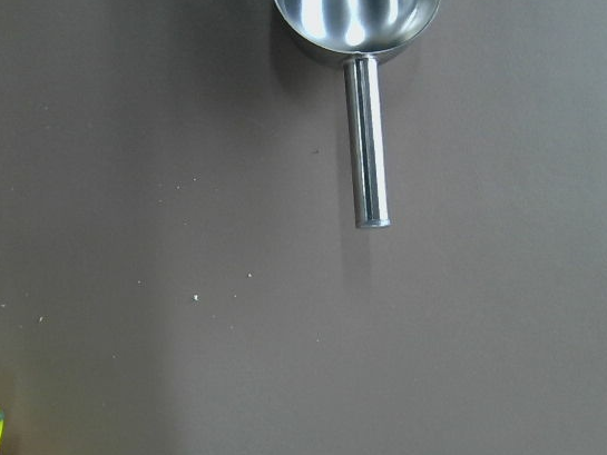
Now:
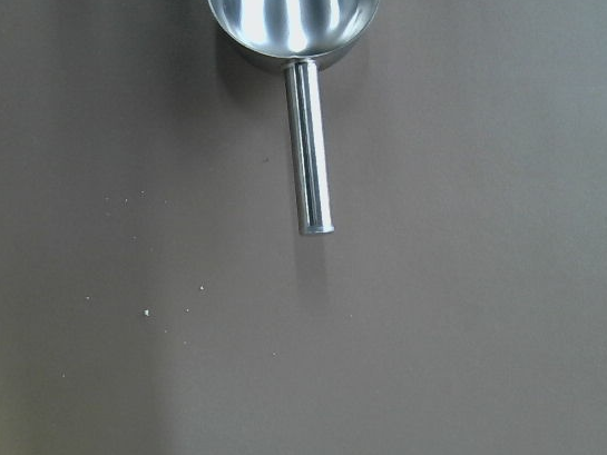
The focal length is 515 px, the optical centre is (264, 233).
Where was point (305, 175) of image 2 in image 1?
[363, 169]
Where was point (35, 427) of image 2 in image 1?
[84, 405]
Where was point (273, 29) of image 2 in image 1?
[331, 23]
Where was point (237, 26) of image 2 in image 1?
[297, 18]
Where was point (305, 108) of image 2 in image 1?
[365, 104]
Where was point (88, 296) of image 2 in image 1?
[139, 280]
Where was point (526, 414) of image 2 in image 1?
[556, 404]
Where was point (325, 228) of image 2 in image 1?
[382, 222]
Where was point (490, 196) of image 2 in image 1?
[532, 194]
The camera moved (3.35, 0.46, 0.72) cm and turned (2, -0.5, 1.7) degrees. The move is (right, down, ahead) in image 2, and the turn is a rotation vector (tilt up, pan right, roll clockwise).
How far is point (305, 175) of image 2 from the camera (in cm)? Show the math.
Match in image 1: (363, 169)
Lens distortion: small
Without the rotation = (363, 169) rotated by (-2, 0.5, -1.7) degrees = (366, 184)
Shift in x = 366 - 305 = 61 px
Pixels from centre = 366 - 264 = 102 px
Depth = (focal length * move right - pixels from centre * move ahead) / shift = (515 * 3.35 - 102 * 0.72) / 61 = (1725.25 - 73.44) / 61 = 1651.81 / 61 = 27.1 cm
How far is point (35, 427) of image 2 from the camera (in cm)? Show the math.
Match in image 1: (84, 405)
Lens distortion: small
Without the rotation = (84, 405) rotated by (-2, 0.5, -1.7) degrees = (92, 430)
Shift in x = 92 - 35 = 57 px
Pixels from centre = 92 - 264 = -172 px
Depth = (focal length * move right - pixels from centre * move ahead) / shift = (515 * 3.35 - (-172) * 0.72) / 57 = (1725.25 - (-123.84)) / 57 = 1849.09 / 57 = 32.4 cm
